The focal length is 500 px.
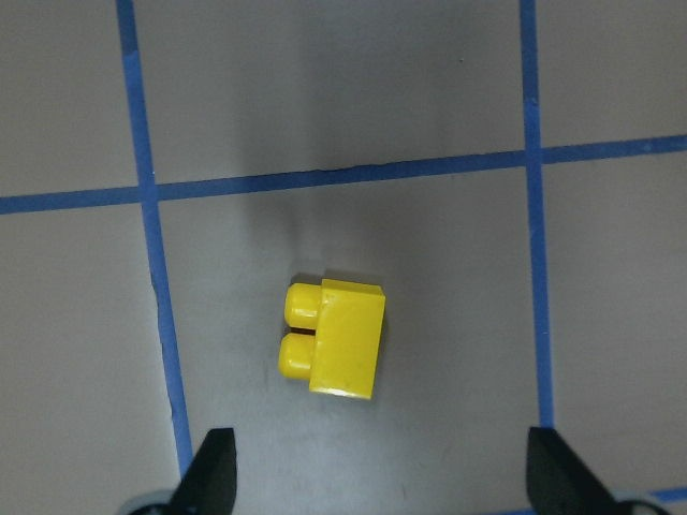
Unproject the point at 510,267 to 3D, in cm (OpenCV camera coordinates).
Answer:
(10.4, 0.5, 31.6)

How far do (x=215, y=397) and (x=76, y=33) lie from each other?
234mm

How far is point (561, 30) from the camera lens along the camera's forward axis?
29.7 cm

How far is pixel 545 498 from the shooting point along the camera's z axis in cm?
13.2

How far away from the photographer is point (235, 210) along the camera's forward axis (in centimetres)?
30.6

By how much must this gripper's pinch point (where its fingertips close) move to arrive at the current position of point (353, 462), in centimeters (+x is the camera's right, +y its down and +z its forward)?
(-0.8, 7.8, 17.2)

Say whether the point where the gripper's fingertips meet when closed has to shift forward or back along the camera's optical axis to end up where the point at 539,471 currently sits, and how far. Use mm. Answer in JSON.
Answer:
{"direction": "back", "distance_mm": 23}

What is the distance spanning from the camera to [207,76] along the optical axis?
0.294 m

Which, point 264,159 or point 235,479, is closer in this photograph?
point 235,479

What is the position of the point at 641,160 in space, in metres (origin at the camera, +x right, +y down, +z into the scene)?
(0.184, -0.062, 0.309)

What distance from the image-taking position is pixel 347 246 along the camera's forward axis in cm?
31.1

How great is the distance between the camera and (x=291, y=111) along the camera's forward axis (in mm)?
298

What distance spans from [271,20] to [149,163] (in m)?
0.111

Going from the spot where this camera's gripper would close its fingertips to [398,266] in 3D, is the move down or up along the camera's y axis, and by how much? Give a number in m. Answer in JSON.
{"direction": "up", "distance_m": 0.053}

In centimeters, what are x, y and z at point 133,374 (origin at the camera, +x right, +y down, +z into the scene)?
(-13.6, 7.4, 31.8)

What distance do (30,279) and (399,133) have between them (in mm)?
244

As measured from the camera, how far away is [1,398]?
0.317 m

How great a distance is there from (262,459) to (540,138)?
0.271m

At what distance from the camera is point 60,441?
323 millimetres

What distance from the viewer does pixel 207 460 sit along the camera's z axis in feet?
0.413

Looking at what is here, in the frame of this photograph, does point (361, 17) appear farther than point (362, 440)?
No

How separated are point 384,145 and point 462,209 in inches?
2.46

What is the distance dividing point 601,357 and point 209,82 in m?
0.303

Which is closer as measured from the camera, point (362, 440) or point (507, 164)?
point (507, 164)

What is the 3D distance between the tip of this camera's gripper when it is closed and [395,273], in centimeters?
16.3
